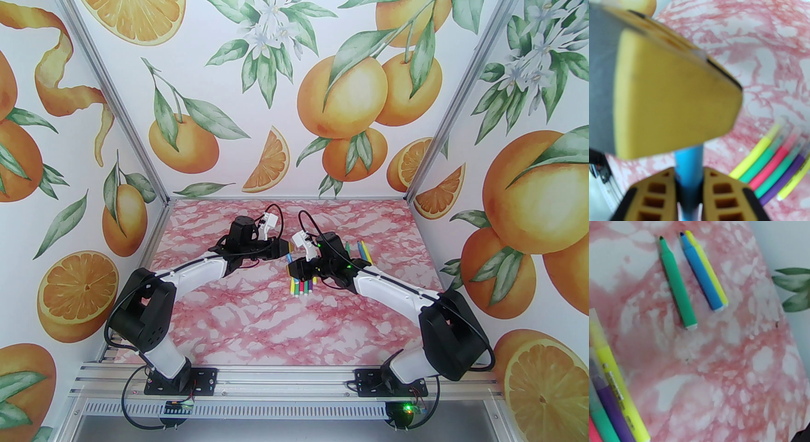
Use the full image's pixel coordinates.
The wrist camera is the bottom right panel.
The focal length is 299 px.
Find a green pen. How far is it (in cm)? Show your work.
Pixel: (677, 284)
Edges: (660, 236), (691, 327)
Span in pixels = sqrt((691 - 660)**2 + (327 - 236)**2) = 96 px
Physical span ~ 11.8 cm
Depth = focal length * physical span / span in pixels = 299 * 11.8 / 96 = 36.8 cm
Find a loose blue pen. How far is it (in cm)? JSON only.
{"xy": [700, 272], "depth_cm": 39.6}
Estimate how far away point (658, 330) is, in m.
0.319
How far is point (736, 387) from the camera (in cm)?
41.4
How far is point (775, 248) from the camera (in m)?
0.645
